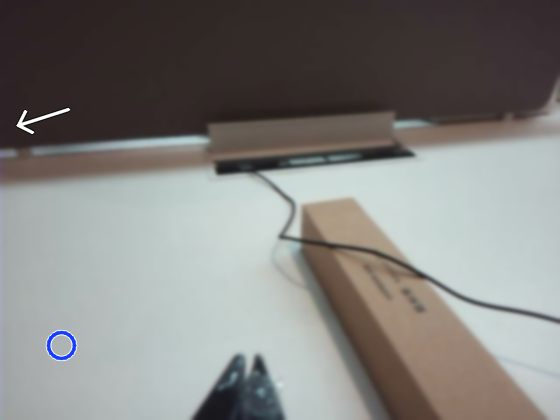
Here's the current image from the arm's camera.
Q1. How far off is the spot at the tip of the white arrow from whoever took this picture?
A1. 67.7cm

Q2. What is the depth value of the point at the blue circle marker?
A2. 36.7cm

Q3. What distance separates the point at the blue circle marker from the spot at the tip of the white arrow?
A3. 48.0cm

